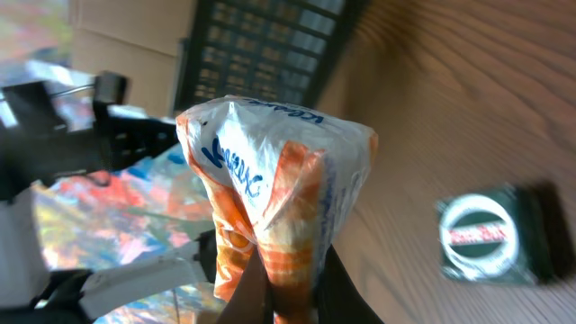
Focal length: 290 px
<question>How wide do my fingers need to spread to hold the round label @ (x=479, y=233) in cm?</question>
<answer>5.8</answer>
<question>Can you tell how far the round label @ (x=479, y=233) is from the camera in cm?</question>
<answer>20.6</answer>
